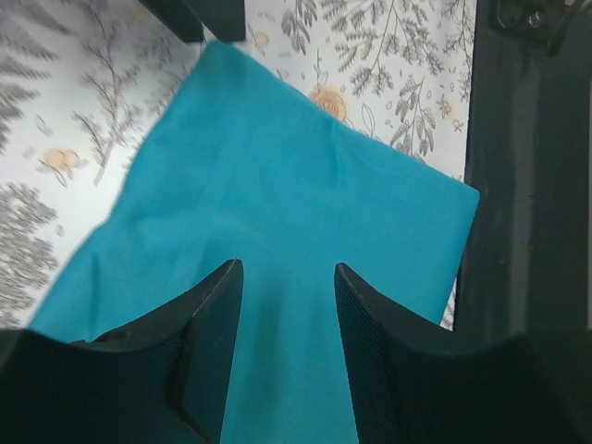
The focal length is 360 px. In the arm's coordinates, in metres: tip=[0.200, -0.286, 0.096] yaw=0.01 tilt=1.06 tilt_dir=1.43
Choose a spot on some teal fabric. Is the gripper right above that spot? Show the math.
Teal fabric: pixel (245, 173)
Where the gripper would land: (262, 272)
Offset right in the picture ≈ -0.009 m
Offset up in the picture ≈ 0.057 m
Picture right, in the arm's axes = (cos(yaw), sin(yaw)) = (cos(0.01), sin(0.01)) = (1.000, 0.010)
Picture up, in the arm's axes = (-sin(yaw), cos(yaw)) = (-0.010, 1.000)
Move = offset right × picture right + offset up × picture up = -0.009 × (1.000, 0.010) + 0.057 × (-0.010, 1.000) = (-0.010, 0.057) m
New position = tip + move = (0.200, -0.286) + (-0.010, 0.057) = (0.190, -0.229) m
Length of the move = √((-0.010)² + 0.057²) = 0.058 m
Lined up (within 0.02 m)? 0.058 ≥ 0.02, so no
